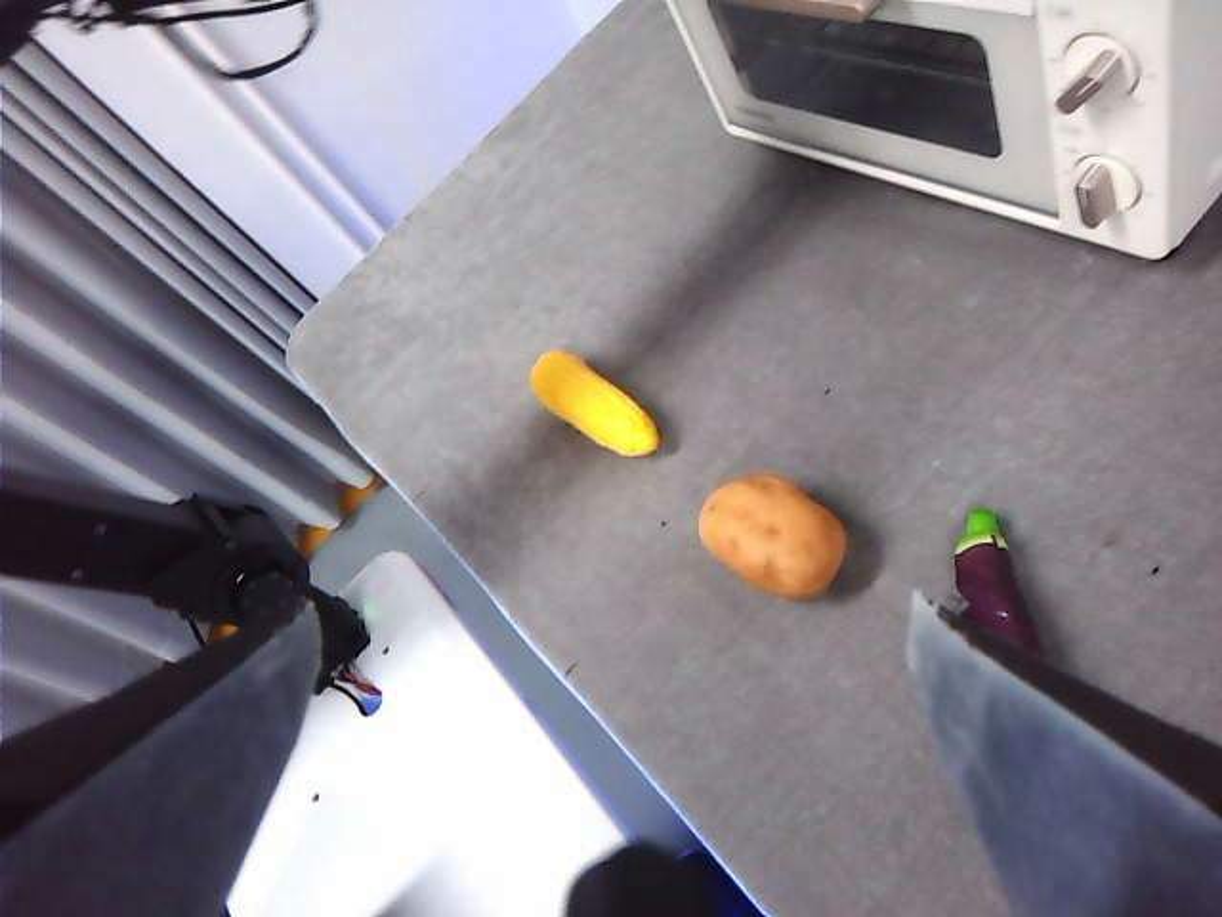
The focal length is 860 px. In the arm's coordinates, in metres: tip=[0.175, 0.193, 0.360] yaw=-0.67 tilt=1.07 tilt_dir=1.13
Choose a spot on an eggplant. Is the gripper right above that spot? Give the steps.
Eggplant: at (991, 583)
Where the gripper would land: below the picture
Error right in the picture ≈ 0.073 m
Error up in the picture ≈ 0.155 m
Picture right, in the arm's axes = (cos(yaw), sin(yaw)) = (cos(-0.67), sin(-0.67)) = (0.784, -0.621)
Picture up, in the arm's axes = (-sin(yaw), cos(yaw)) = (0.621, 0.784)
Move = error right * picture right + error up * picture up = 0.073 * (0.784, -0.621) + 0.155 * (0.621, 0.784) = (0.153, 0.076) m
New position = tip + move = (0.175, 0.193) + (0.153, 0.076) = (0.328, 0.269) m
Length of the move = sqrt(0.153^2 + 0.076^2) = 0.171 m
Lined up (within 0.02 m)? 0.171 >= 0.02, so no
